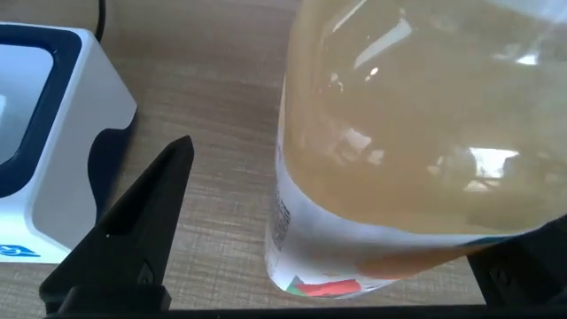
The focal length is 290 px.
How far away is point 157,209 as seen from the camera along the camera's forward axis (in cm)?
8.9

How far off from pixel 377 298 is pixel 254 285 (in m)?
0.07

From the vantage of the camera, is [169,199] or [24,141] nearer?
[169,199]

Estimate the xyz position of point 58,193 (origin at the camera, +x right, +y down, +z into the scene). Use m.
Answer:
(-0.105, 0.016, 0.134)

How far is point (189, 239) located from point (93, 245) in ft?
0.32

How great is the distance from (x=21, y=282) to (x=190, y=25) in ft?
0.73

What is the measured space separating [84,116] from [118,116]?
0.03 meters

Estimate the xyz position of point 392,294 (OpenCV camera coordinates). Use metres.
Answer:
(0.065, 0.080, 0.168)

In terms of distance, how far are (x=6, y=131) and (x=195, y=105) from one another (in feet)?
0.36

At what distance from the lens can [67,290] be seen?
0.06 meters

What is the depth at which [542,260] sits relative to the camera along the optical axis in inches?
2.66

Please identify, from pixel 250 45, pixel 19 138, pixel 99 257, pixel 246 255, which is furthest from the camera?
pixel 250 45

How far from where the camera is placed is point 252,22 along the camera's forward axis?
26.8 centimetres

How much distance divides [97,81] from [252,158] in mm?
101

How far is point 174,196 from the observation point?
0.10 meters

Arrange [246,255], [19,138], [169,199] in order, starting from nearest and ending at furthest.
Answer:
[169,199] → [19,138] → [246,255]

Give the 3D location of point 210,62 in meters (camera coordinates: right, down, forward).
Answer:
(-0.060, -0.080, 0.239)

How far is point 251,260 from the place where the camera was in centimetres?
16.7

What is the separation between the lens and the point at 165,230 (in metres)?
0.09

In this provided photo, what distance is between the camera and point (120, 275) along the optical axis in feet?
0.22

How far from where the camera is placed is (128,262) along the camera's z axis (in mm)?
71

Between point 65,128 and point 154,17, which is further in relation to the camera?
point 154,17

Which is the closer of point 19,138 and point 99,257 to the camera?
point 99,257
